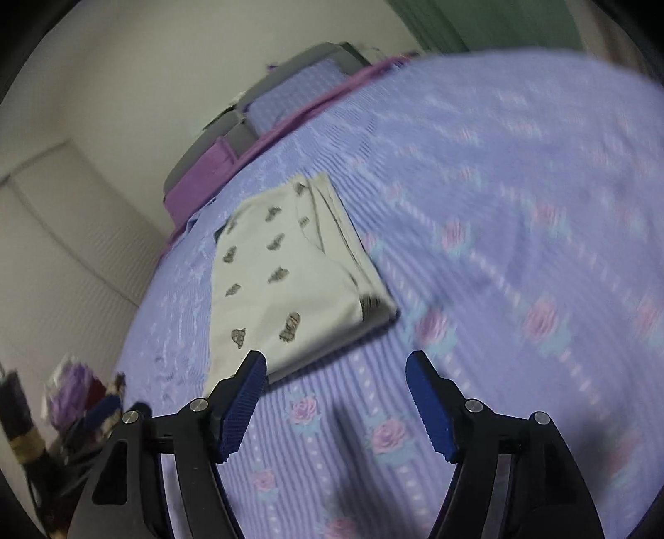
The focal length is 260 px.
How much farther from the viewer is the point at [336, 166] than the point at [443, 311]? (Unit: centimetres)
17.1
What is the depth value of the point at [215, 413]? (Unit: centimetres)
6.9
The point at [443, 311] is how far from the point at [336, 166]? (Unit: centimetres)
24.6
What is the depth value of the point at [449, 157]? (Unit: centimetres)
19.3
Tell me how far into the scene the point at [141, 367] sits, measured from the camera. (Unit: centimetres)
39.4
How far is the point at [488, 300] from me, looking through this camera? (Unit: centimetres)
12.0
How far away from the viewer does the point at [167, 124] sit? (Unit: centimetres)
153.8
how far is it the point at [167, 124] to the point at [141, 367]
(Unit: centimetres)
221.0
